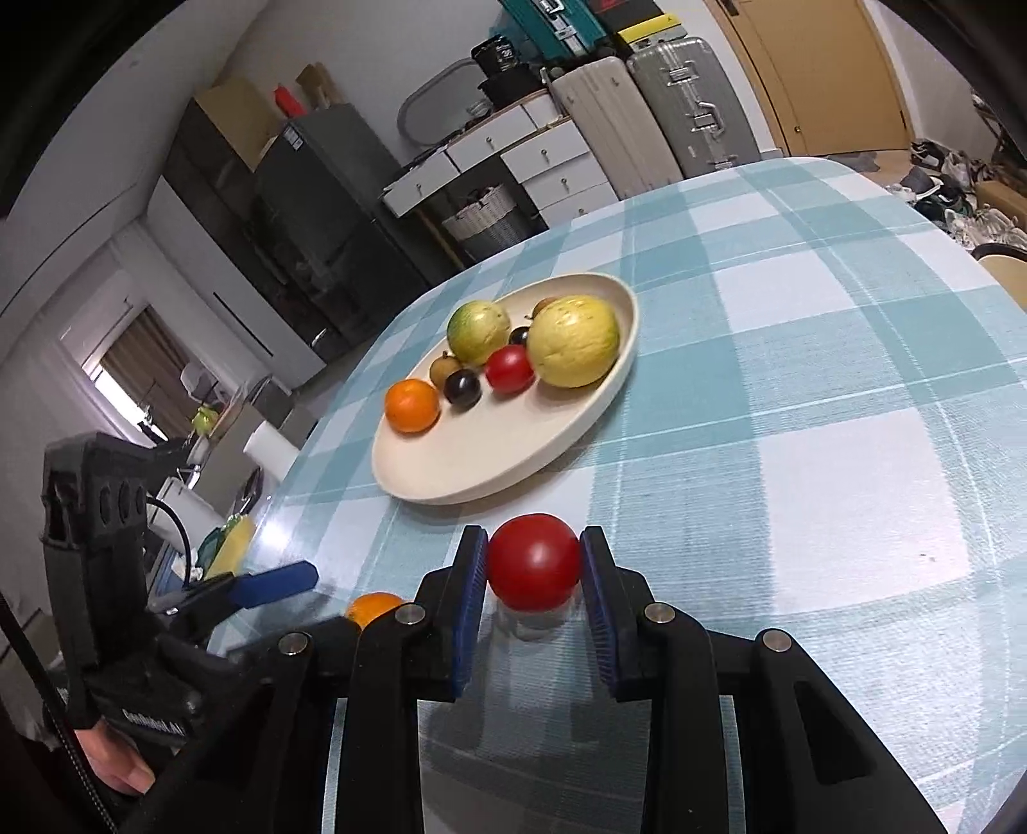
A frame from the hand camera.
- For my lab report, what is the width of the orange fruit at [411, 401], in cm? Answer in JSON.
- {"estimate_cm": 4.1}
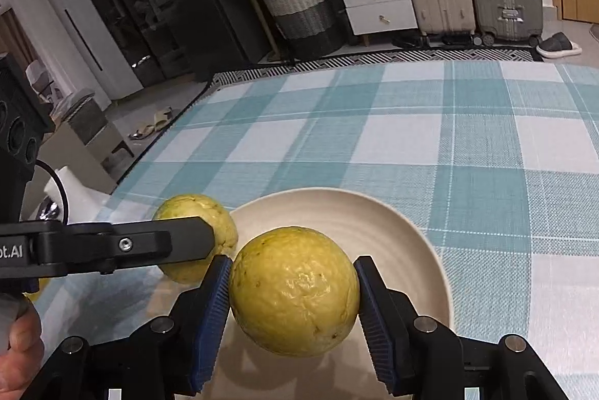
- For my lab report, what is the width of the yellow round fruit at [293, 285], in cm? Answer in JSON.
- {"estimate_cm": 4.4}
